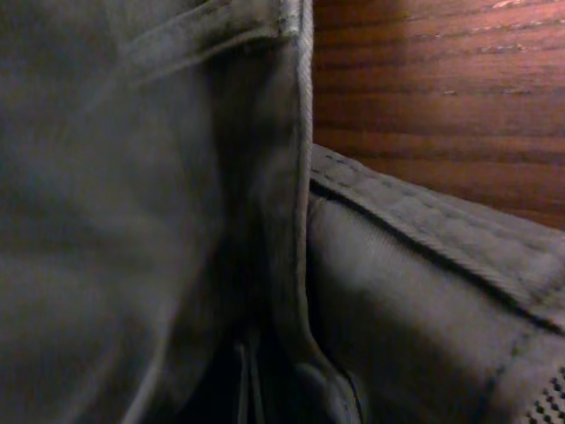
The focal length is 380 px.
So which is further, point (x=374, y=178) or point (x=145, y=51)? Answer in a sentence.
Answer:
Point (x=145, y=51) is farther.
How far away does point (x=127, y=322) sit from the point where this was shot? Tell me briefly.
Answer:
About 12.3 cm from the camera.
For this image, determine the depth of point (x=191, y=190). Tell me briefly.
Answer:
11.7 cm.
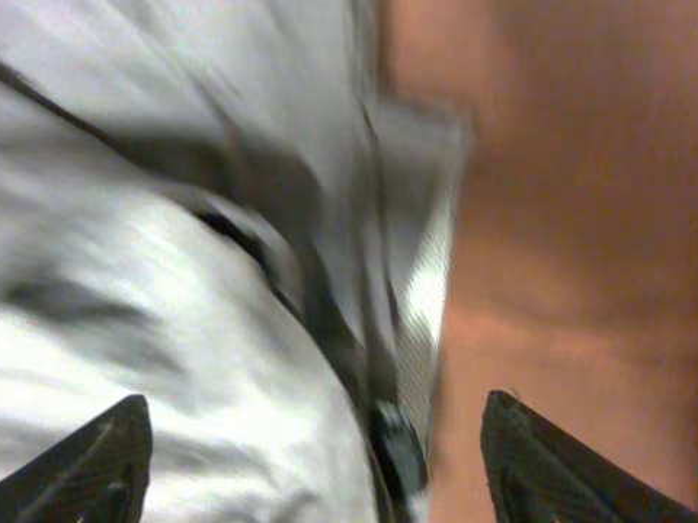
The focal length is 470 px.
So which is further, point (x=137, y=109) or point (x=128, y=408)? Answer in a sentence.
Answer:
Point (x=137, y=109) is farther.
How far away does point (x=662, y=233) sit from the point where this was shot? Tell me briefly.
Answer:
About 21.0 cm from the camera.
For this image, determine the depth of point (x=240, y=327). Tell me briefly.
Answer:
18.7 cm.
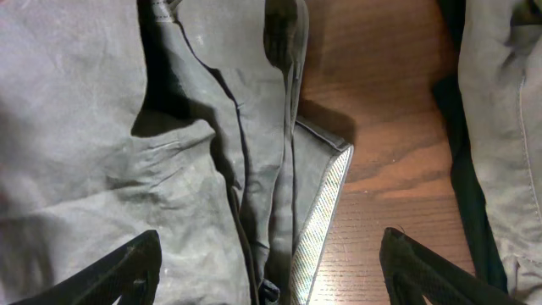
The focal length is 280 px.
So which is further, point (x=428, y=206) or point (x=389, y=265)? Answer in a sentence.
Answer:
Point (x=428, y=206) is farther.
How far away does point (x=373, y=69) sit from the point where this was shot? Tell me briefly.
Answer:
About 20.4 cm from the camera.
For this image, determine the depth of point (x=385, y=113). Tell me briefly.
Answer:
20.3 cm.
